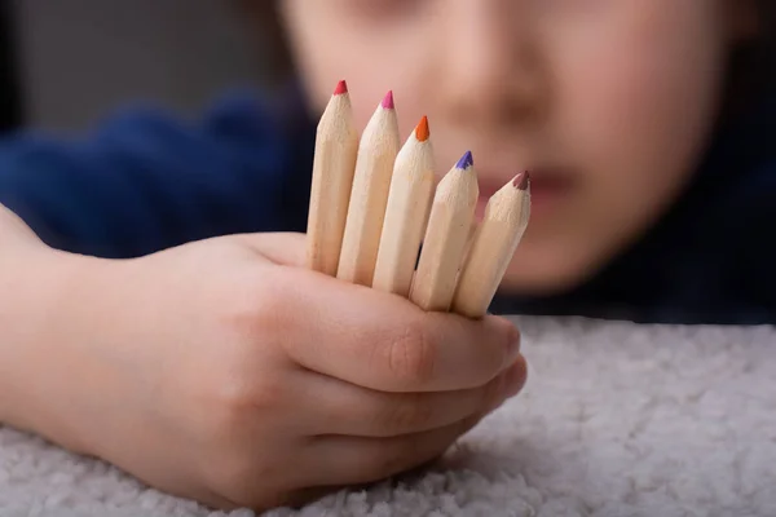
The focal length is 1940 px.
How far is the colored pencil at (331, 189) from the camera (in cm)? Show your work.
Opposite edges: (342, 79), (323, 273)
True span across the line of sight ≈ 3.2 cm
Apparent span = √((342 - 323)² + (273 - 79)²) = 195 px
Depth = focal length · true span / apparent span = 1940 · 3.2 / 195 = 31.8 cm
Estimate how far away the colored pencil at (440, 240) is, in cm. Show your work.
Opposite edges: (468, 151), (428, 310)
True span across the line of sight ≈ 2.6 cm
Apparent span = √((468 - 428)² + (310 - 151)²) = 164 px
Depth = focal length · true span / apparent span = 1940 · 2.6 / 164 = 30.8 cm
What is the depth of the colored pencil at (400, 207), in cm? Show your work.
Opposite edges: (424, 116), (392, 292)
True span across the line of sight ≈ 2.9 cm
Apparent span = √((424 - 392)² + (292 - 116)²) = 179 px
Depth = focal length · true span / apparent span = 1940 · 2.9 / 179 = 31.4 cm
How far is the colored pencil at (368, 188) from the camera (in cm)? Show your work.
Opposite edges: (390, 91), (351, 283)
True span across the line of sight ≈ 3.2 cm
Apparent span = √((390 - 351)² + (283 - 91)²) = 196 px
Depth = focal length · true span / apparent span = 1940 · 3.2 / 196 = 31.7 cm
